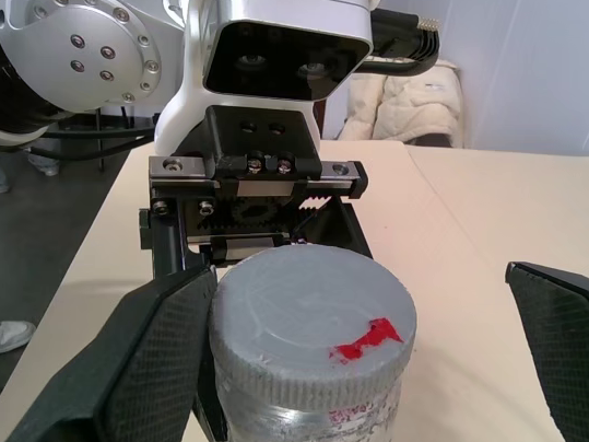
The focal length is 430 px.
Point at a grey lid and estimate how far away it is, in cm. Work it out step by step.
Location: (292, 303)
Opposite edges: (212, 315), (413, 340)
Size in the image = sqrt((413 - 212)^2 + (340 - 315)^2) = 203 px
Actual size: about 4.1 cm
Distance from the camera = focal length * actual size / size in the image = 430 * 4.1 / 203 = 8.7 cm
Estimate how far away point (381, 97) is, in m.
0.933
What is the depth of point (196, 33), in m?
0.139
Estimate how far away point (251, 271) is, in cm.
10.5
